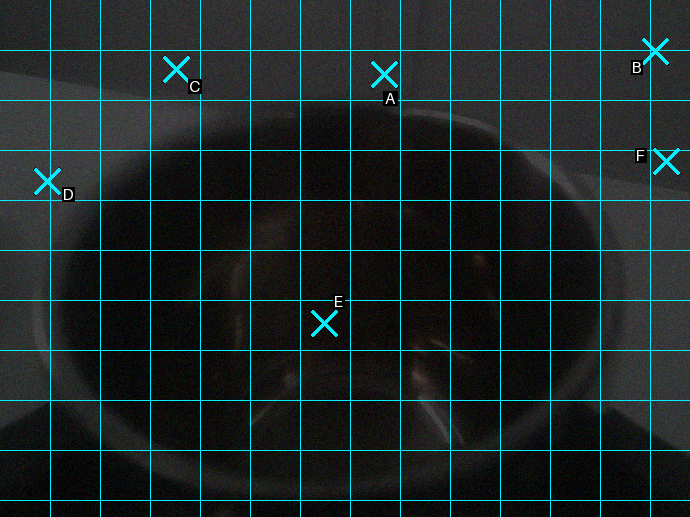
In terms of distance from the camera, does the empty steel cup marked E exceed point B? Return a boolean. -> false
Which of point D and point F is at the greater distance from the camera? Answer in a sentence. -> Of the two, point D and point F, the farther is point F.
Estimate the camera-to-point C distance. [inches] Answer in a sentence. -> Looking through the camera, point C is about 33.6 inches away.
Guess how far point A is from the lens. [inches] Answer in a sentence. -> From the lens, point A is about 30.5 inches away.
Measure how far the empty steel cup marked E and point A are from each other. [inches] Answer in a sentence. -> Measured point to point, the empty steel cup marked E and point A are 26.6 inches apart.
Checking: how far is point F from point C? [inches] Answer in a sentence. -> The vector from point F to point C has a length of 28.4 inches.
